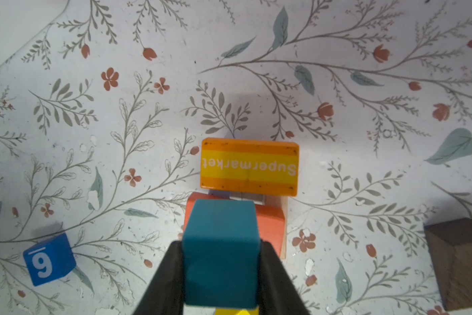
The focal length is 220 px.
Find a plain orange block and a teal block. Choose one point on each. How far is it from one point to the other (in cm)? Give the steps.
Plain orange block: pixel (271, 221), depth ≈ 13.1 cm
Teal block: pixel (220, 244), depth ≈ 8.3 cm
Offset across the image ≈ 3.2 cm
Depth offset = 13.1 - 8.3 = 4.8 cm
Straight-line distance = √(offset across the image² + depth offset²) = √(3.2² + 4.8²) = 5.8 cm
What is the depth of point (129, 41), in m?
0.185
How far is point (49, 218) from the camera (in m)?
0.200
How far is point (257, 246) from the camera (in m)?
0.082
